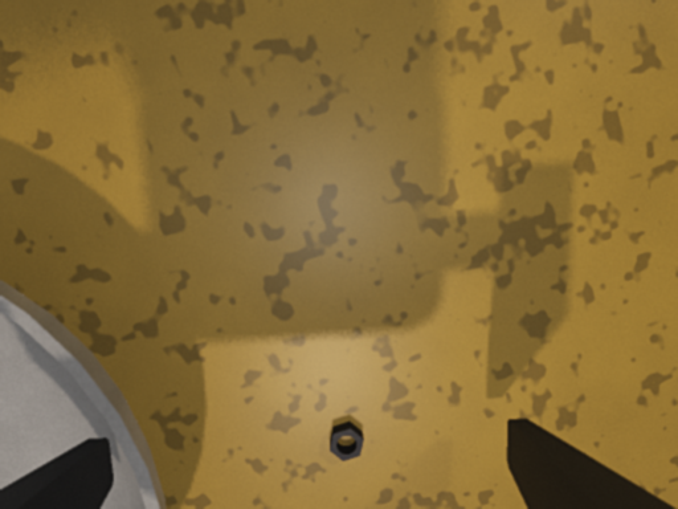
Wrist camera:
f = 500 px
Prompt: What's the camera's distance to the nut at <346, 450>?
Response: 155 mm from the camera.

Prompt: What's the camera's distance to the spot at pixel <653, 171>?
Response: 145 mm from the camera.

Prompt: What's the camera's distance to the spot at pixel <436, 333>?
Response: 152 mm from the camera.

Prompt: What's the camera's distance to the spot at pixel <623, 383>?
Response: 157 mm from the camera.

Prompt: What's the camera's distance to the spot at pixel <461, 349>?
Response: 153 mm from the camera.

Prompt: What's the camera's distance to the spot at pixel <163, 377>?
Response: 152 mm from the camera.

